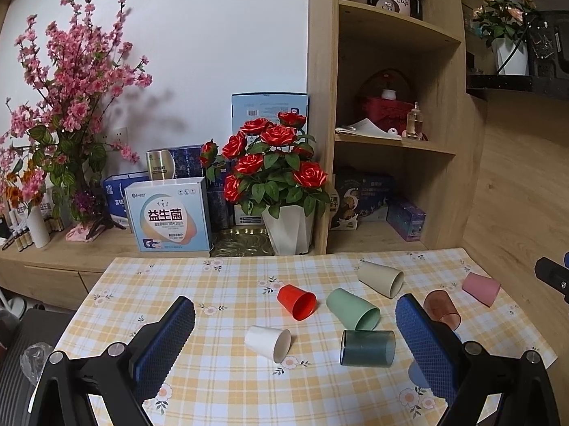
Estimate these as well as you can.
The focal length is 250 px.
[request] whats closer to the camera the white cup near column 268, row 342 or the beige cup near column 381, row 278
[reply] The white cup.
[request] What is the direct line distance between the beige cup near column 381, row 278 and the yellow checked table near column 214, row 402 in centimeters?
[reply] 44.6cm.
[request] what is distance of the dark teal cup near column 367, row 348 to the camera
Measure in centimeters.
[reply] 37.1cm.
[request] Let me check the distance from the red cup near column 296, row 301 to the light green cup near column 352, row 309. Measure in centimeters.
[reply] 12.7cm.
